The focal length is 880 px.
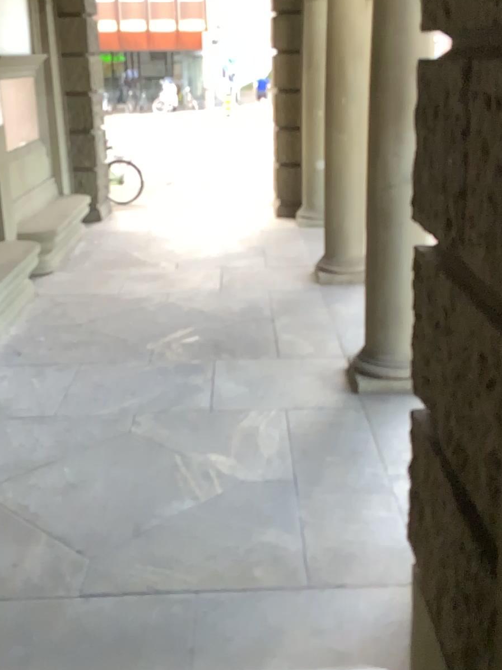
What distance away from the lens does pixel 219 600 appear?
12.5 feet

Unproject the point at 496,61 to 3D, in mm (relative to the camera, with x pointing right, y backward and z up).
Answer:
(459, -1602, 509)

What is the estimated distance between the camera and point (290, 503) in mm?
4533

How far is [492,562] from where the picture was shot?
175 centimetres

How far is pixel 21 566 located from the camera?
13.4 feet

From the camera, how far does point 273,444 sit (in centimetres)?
504

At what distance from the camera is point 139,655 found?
3.41 meters

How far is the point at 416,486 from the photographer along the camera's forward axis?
2598 mm

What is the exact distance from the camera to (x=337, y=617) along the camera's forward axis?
3652mm

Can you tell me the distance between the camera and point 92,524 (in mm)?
4394
